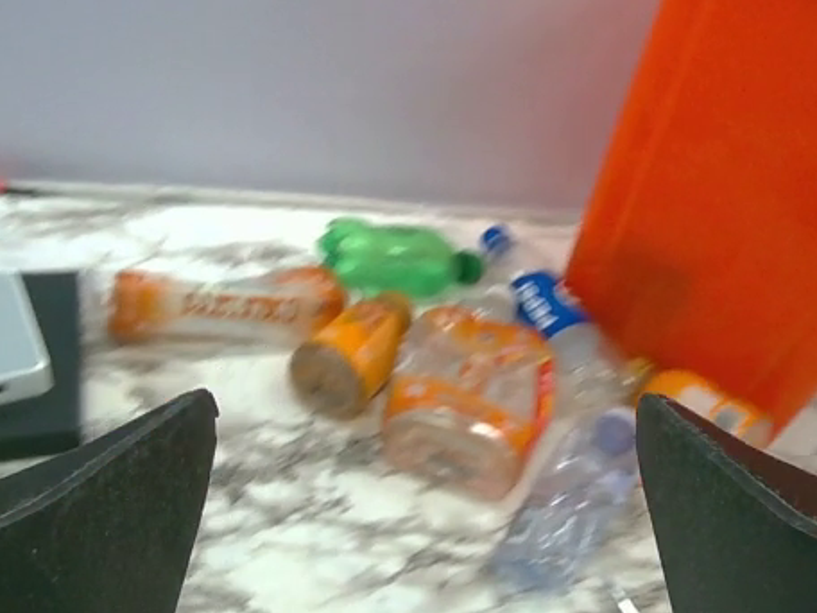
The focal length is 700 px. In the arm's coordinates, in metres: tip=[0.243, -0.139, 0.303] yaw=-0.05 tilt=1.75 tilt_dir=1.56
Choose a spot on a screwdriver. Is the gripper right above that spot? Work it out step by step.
Screwdriver: at (624, 603)
Spot straight below the gripper: below the image
Gap right in the image ≈ 0.191 m
Gap up in the image ≈ 0.134 m
Image right, in the arm's axes = (cos(yaw), sin(yaw)) = (cos(-0.05), sin(-0.05)) = (0.999, -0.050)
Image up, in the arm's axes = (-sin(yaw), cos(yaw)) = (0.050, 0.999)
Move = gap right × image right + gap up × image up = 0.191 × (0.999, -0.050) + 0.134 × (0.050, 0.999) = (0.198, 0.124) m
Goal = tip + move = (0.243, -0.139) + (0.198, 0.124) = (0.441, -0.015) m
Length of the move = √(0.198² + 0.124²) = 0.234 m
Lined up (within 0.02 m)? 0.234 ≥ 0.02, so no
